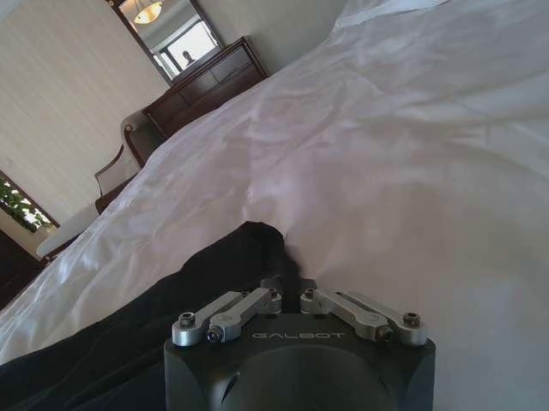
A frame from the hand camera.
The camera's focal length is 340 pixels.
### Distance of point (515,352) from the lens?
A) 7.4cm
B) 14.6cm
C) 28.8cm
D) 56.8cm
B

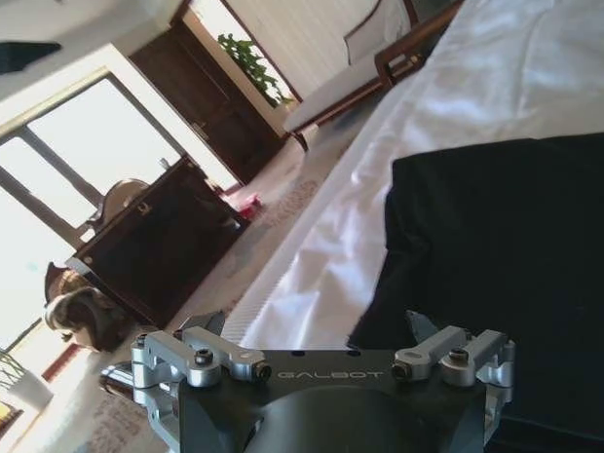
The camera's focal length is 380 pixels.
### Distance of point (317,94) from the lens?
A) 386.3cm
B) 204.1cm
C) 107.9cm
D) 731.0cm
A

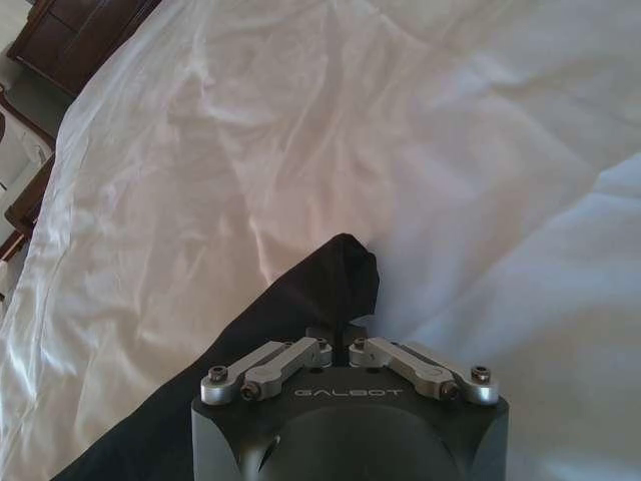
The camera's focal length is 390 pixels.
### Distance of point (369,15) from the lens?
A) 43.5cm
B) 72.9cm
A

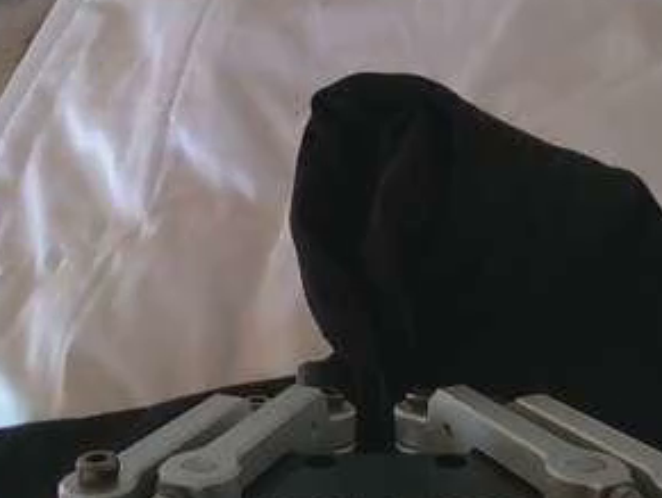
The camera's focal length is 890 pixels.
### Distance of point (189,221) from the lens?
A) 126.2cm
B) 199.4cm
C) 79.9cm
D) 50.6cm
D

